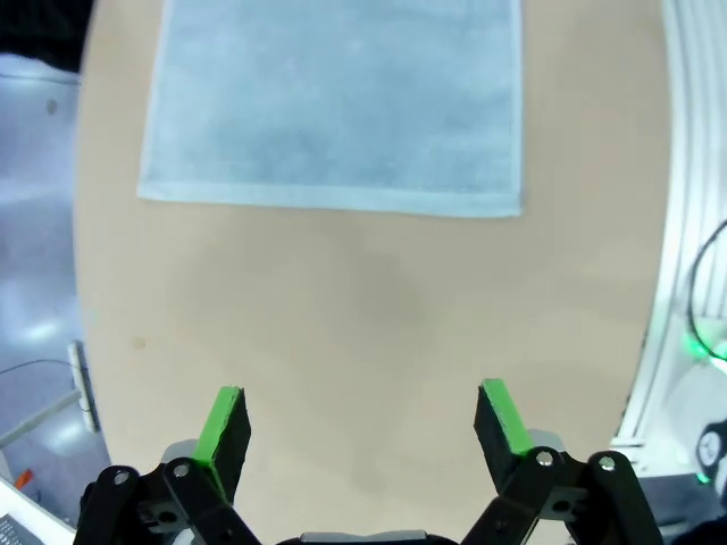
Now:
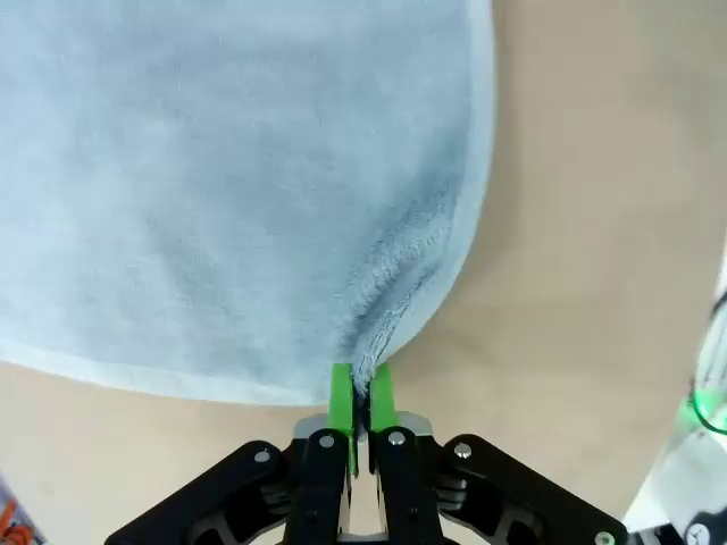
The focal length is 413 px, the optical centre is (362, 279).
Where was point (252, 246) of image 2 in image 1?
[399, 108]
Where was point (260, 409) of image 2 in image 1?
[384, 214]
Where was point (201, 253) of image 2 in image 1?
[368, 110]
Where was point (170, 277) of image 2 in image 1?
[345, 124]
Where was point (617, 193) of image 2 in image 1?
[591, 97]
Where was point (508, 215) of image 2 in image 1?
[533, 102]
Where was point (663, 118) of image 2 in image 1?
[616, 62]
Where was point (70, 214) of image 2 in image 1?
[280, 85]
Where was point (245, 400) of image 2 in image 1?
[375, 207]
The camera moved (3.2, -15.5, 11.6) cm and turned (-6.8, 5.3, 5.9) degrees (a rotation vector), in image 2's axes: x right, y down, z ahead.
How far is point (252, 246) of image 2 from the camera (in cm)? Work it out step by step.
In image 1: (399, 108)
Lens distortion: too large to triangulate
Depth by eye ~ 16.8 cm
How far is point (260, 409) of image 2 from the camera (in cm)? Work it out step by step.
In image 1: (384, 214)
Lens distortion: too large to triangulate
Depth by eye ~ 19.9 cm
